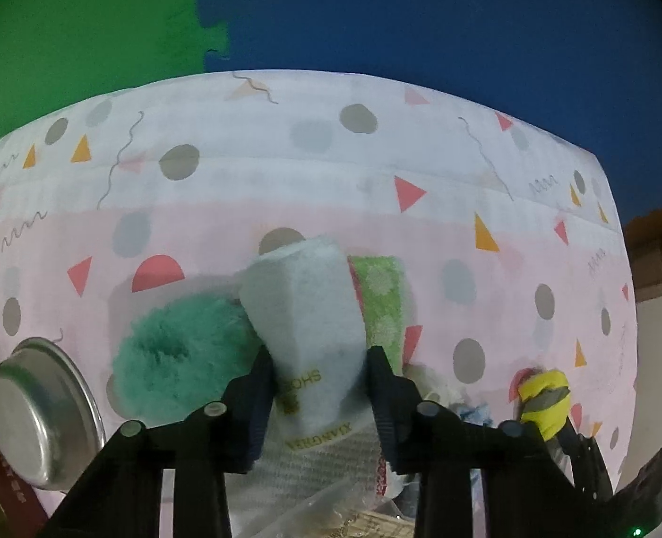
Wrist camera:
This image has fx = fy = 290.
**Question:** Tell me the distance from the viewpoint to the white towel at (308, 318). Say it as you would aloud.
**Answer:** eleven centimetres

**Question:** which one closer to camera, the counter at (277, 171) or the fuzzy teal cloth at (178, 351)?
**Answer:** the fuzzy teal cloth

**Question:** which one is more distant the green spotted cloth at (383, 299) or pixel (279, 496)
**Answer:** the green spotted cloth at (383, 299)

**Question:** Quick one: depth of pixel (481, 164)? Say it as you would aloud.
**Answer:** twenty-three centimetres

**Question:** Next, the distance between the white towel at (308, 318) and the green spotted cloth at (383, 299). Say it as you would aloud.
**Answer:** six centimetres

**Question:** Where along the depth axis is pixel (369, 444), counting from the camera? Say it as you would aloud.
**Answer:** ten centimetres

